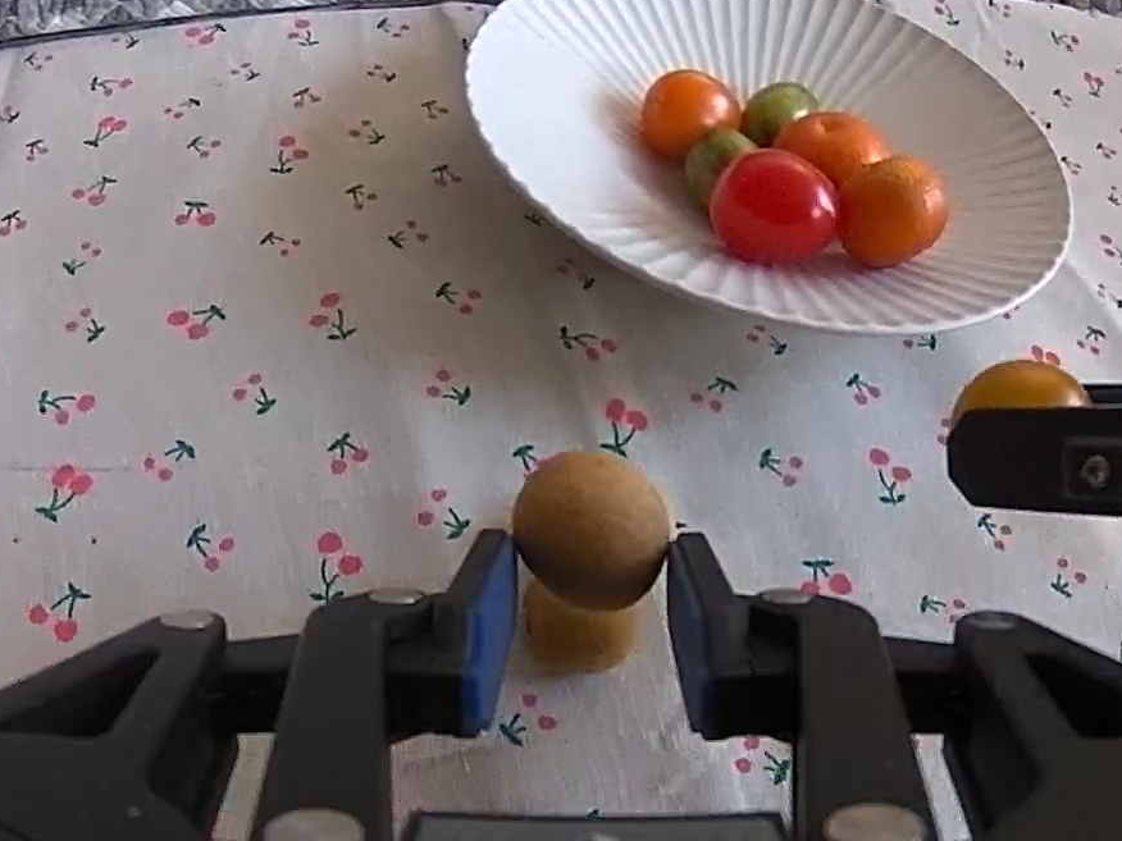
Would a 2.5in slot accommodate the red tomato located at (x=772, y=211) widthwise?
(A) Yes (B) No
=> (A) Yes
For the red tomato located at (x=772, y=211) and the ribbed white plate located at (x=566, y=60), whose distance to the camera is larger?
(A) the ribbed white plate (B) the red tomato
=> (A) the ribbed white plate
